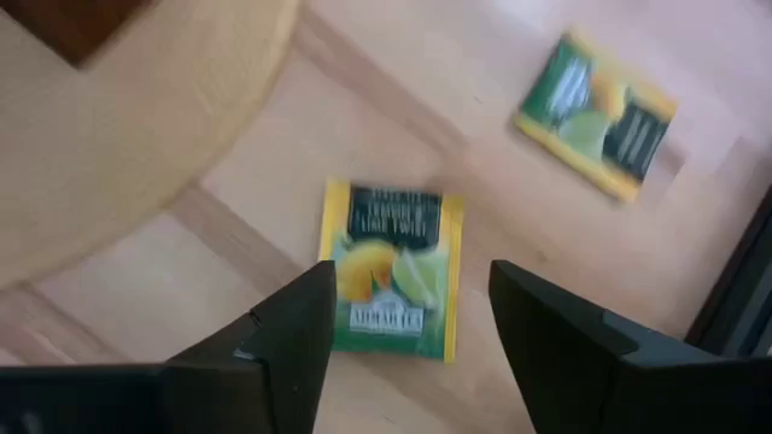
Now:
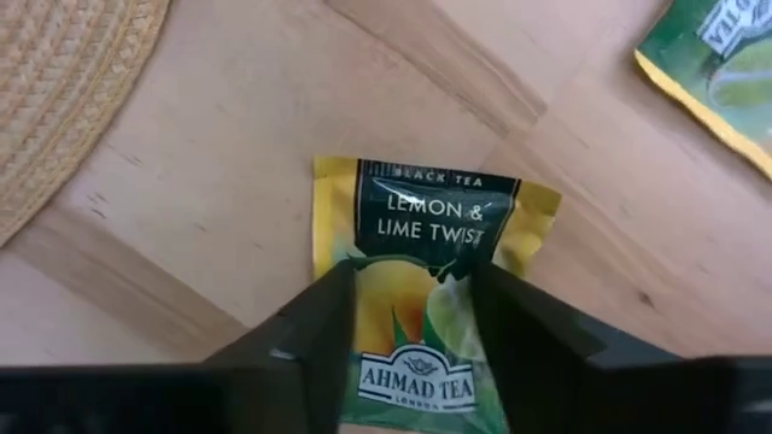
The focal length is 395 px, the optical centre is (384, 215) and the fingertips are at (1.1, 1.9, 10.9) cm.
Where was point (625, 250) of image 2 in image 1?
[523, 229]
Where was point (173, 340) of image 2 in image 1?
[255, 277]
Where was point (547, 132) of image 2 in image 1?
[470, 158]
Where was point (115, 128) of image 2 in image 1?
[232, 149]
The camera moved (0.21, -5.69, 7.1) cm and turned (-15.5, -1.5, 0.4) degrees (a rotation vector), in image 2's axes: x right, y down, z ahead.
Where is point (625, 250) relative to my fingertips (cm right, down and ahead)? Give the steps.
Same point in image 1: (523, 229)
Lens distortion: small
With the camera's turn undone = (523, 229) rotated by (15.5, 1.5, -0.4) degrees = (539, 119)
Shift in y = 119 − 250 = -131 px
Pixels from centre = 119 − 215 = -96 px
Depth = (focal length × move down − pixels from centre × move ahead) / shift = (395 × (-5.69) − (-96) × 7.1) / (-131) = (-2247.55 − (-681.6)) / (-131) = -1565.95 / (-131) = 12.0 cm
Right of the camera = (x − centre x) × depth / focal length = (625 − 384) × 12.0 / 395 = 7.3 cm
Down from the camera = (y − centre y) × depth / focal length = (250 − 215) × 12.0 / 395 = 1.1 cm
From the fingertips = (right, down, depth) − fingertips = (7.3, 1.1, 12.0) − (1.1, 1.9, 10.9) = (6.2, -0.8, 1.1) cm
Between the fingers? no
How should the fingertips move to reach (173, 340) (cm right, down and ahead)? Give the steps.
Same point in image 1: (255, 277)
Lens distortion: small
With the camera's turn undone = (255, 277) rotated by (15.5, 1.5, -0.4) degrees = (267, 170)
Shift in y = 170 − 340 = -170 px
Pixels from centre = 170 − 215 = -45 px
Depth = (focal length × move down − pixels from centre × move ahead) / shift = (395 × (-5.69) − (-45) × 7.1) / (-170) = (-2247.55 − (-319.5)) / (-170) = -1928.05 / (-170) = 11.3 cm
Right of the camera = (x − centre x) × depth / focal length = (173 − 384) × 11.3 / 395 = -6.0 cm
Down from the camera = (y − centre y) × depth / focal length = (340 − 215) × 11.3 / 395 = 3.6 cm
From the fingertips = (right, down, depth) − fingertips = (-6.0, 3.6, 11.3) − (1.1, 1.9, 10.9) = (-7.1, 1.7, 0.4) cm
Between the fingers? no
